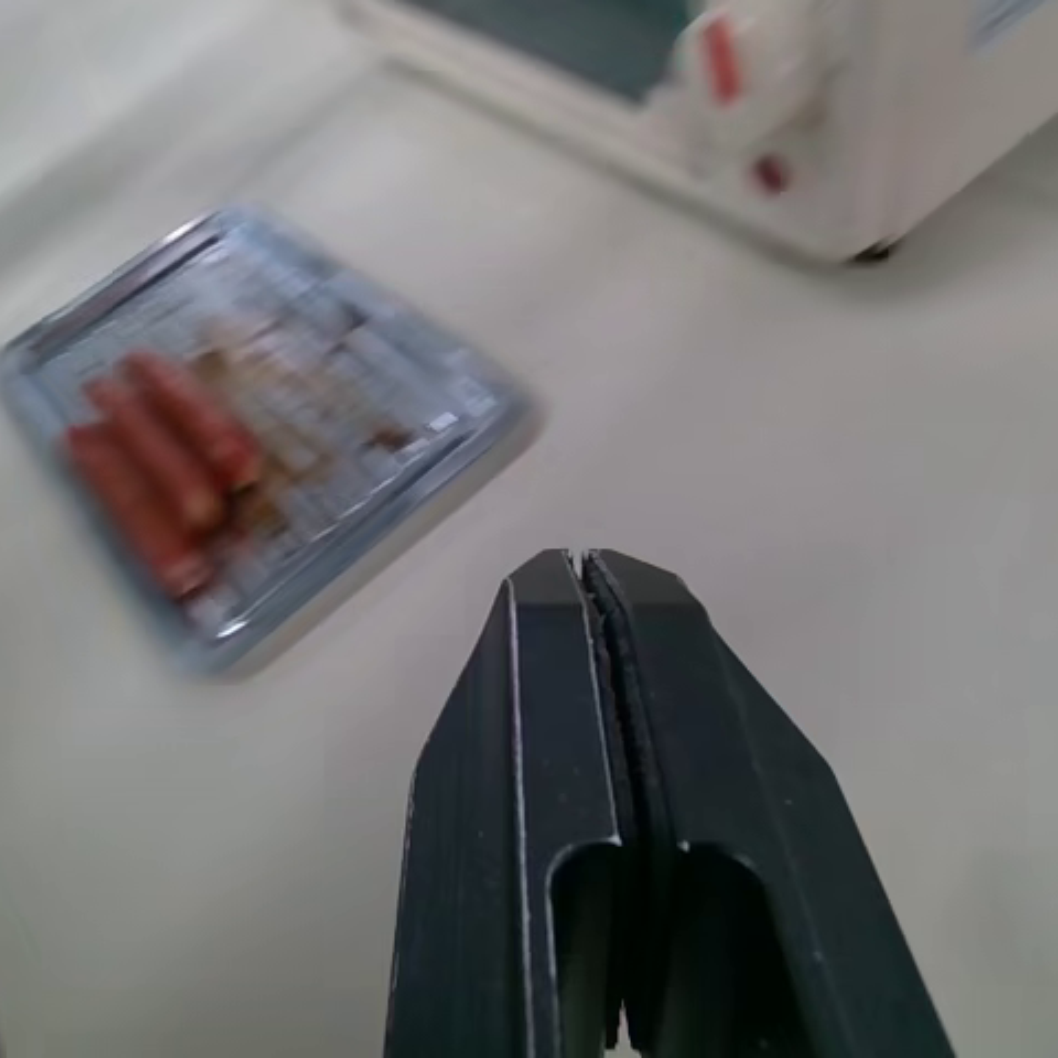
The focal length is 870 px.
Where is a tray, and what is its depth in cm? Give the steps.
Location: (369, 408)
Edge pixels: (93, 527), (379, 288)
Size in pixels = √((379 - 93)² + (527 - 288)²) = 373 px
True size ≈ 14.4 cm
Distance = focal length × true size / size in pixels = 870 × 14.4 / 373 = 33.6 cm
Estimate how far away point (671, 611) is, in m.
0.077
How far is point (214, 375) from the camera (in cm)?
34.5
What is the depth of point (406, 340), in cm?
32.8
